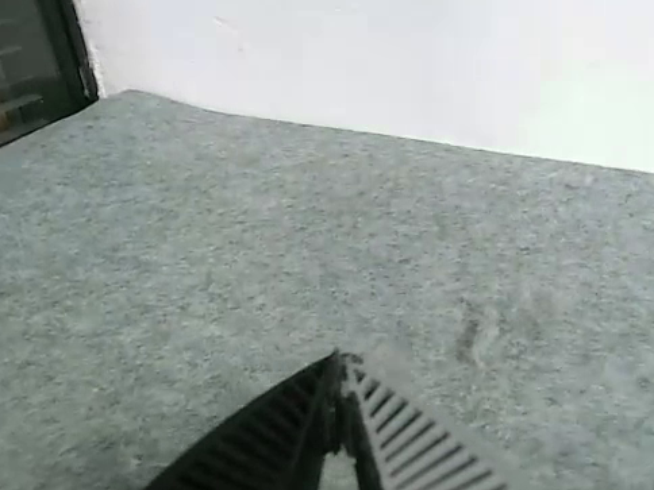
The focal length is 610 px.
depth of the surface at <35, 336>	30.9 centimetres
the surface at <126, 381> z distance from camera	28.0 centimetres
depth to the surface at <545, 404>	25.2 centimetres
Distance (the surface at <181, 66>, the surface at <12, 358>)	32.1 centimetres
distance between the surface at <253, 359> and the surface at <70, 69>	40.6 centimetres
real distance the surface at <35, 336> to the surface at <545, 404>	24.3 centimetres
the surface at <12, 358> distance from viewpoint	29.7 centimetres
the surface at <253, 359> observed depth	28.5 centimetres
